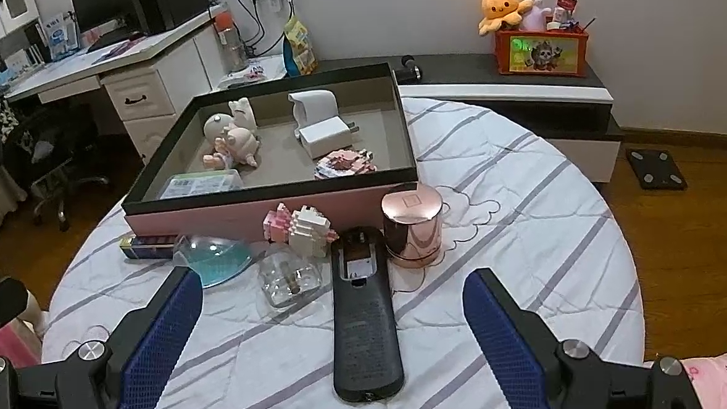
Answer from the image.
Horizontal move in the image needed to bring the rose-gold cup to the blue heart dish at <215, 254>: left.
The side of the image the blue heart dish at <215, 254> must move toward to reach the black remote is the right.
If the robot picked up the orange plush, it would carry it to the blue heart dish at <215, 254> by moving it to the left in the frame.
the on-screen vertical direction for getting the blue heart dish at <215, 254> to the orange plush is up
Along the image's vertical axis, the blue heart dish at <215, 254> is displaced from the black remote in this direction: up.
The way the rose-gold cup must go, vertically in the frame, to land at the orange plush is up.
